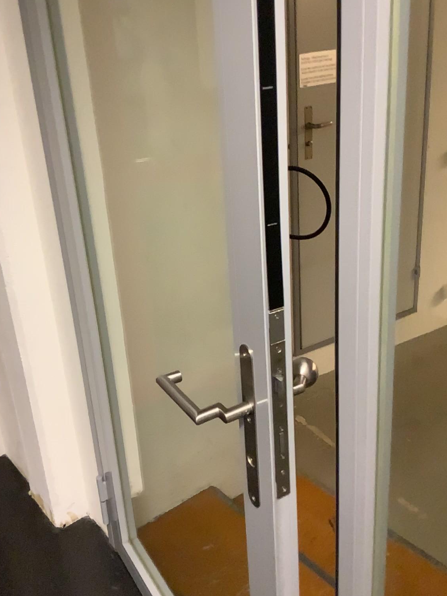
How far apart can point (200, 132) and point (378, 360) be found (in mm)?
1197

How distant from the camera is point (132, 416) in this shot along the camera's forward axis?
2069mm

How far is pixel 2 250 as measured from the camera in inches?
72.2

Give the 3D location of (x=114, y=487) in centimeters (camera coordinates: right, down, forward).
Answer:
(-34, 58, 197)

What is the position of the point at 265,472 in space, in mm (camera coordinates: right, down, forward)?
(64, 263, 968)

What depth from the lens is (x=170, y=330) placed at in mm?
2050

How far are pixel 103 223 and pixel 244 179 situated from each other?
0.98 m

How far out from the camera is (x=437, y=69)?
3142mm

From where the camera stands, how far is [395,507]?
8.46 ft

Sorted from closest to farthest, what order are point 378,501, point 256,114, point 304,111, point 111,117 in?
point 256,114, point 378,501, point 111,117, point 304,111

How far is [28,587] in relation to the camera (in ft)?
6.48

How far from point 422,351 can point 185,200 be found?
231 centimetres

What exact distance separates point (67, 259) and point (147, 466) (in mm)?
853

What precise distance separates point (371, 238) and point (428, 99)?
2704 millimetres

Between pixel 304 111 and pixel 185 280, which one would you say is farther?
pixel 304 111

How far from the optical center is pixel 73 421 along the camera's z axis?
80.5 inches

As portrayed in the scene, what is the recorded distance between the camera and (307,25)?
265 cm

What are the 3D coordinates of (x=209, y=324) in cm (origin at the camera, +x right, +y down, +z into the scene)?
(-5, 9, 217)

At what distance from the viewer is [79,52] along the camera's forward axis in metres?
1.60

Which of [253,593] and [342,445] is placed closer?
[342,445]

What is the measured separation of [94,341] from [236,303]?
96 cm

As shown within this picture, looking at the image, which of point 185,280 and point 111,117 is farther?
point 185,280

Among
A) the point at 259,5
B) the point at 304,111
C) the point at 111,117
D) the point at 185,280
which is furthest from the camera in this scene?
the point at 304,111
